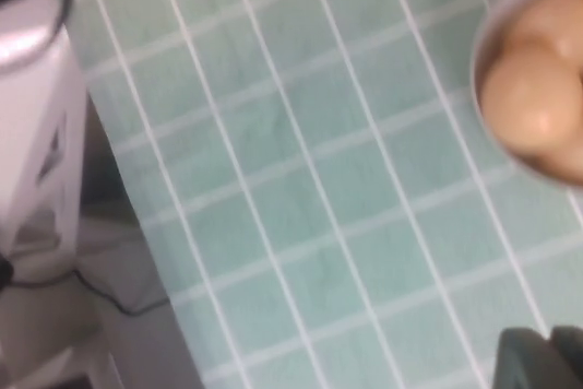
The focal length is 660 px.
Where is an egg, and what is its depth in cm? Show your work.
Pixel: (533, 98)
Edge pixels: (496, 63), (569, 136)
Span in the image = √((569 - 496)² + (136 - 63)²) = 103 px
Actual span ≈ 5.1 cm
Depth = focal length · actual span / span in the image = 660 · 5.1 / 103 = 32.7 cm
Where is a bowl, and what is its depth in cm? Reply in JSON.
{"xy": [516, 2], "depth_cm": 32.9}
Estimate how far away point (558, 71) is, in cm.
31.1
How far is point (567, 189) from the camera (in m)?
0.334
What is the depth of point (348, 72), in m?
0.370
